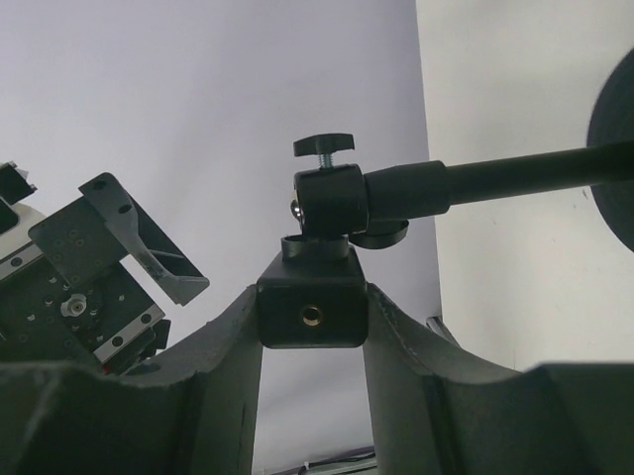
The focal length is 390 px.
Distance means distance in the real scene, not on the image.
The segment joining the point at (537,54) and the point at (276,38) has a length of 37 cm.
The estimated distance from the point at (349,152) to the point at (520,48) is 33 cm.
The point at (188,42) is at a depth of 52 cm.
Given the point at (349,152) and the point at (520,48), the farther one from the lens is the point at (349,152).
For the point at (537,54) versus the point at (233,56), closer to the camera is the point at (537,54).
